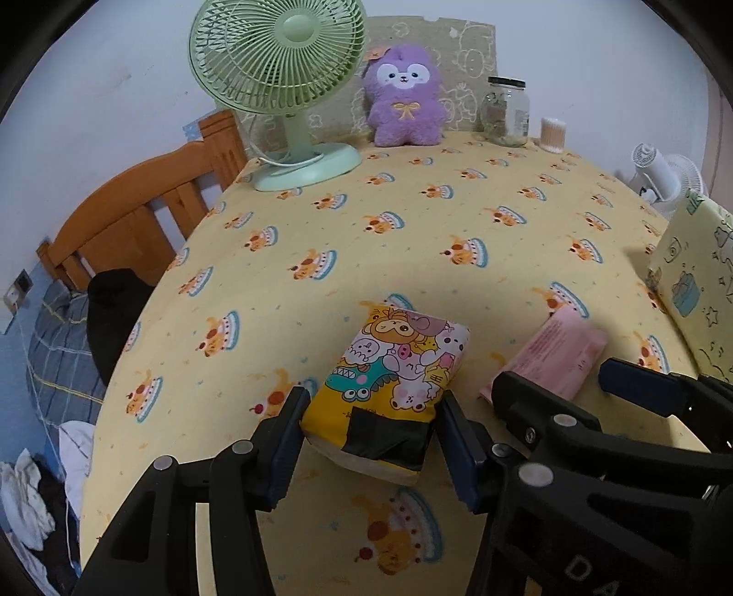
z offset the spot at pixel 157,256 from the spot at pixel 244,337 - 0.435 m
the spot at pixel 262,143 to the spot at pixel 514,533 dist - 0.650 m
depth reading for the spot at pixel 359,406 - 0.100 m
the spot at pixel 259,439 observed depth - 0.080 m
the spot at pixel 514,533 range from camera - 0.039 m
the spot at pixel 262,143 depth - 0.474 m
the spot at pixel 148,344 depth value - 0.177 m
